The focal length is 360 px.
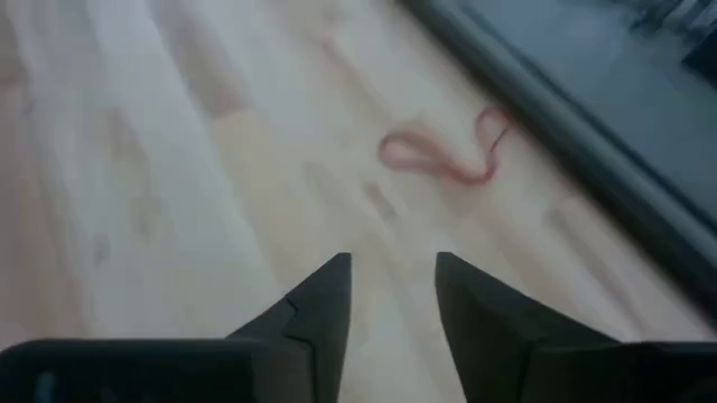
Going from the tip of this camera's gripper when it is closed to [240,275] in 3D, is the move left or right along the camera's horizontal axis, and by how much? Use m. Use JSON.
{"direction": "left", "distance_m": 0.079}

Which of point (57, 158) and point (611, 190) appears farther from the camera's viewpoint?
point (611, 190)

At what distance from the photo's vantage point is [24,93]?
0.829ft

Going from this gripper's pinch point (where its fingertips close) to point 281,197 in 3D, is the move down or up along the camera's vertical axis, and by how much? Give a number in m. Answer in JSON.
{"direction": "up", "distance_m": 0.022}

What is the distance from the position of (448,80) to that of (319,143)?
14.0 cm

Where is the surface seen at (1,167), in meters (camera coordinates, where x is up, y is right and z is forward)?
(0.022, -0.220, 0.222)

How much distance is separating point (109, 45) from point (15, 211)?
0.505ft

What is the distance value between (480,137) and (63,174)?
29.2cm

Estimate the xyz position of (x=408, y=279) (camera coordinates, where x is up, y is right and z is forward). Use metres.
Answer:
(-0.046, 0.029, 0.221)

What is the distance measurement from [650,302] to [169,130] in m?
0.344

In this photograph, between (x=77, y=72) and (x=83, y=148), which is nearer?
(x=83, y=148)

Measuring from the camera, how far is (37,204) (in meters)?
0.213

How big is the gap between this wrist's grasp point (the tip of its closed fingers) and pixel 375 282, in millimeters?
111

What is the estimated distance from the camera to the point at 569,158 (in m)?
0.279

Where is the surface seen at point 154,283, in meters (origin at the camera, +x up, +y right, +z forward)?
(-0.044, -0.113, 0.198)

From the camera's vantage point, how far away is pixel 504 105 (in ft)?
1.017

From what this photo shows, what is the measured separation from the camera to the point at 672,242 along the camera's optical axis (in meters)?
0.246

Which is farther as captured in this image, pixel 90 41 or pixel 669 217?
pixel 90 41

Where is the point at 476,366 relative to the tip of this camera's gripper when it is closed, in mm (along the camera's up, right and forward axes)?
(-17, 14, -31)

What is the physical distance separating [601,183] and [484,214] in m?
0.095

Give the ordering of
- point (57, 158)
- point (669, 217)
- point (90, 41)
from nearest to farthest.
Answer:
point (57, 158) < point (669, 217) < point (90, 41)

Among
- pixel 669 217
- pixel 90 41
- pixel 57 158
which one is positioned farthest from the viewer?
pixel 90 41

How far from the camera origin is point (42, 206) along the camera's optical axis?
0.212 metres

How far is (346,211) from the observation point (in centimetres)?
24.0

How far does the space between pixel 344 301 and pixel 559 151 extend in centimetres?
26.2

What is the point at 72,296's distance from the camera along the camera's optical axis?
0.189 meters

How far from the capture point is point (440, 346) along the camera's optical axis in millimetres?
203
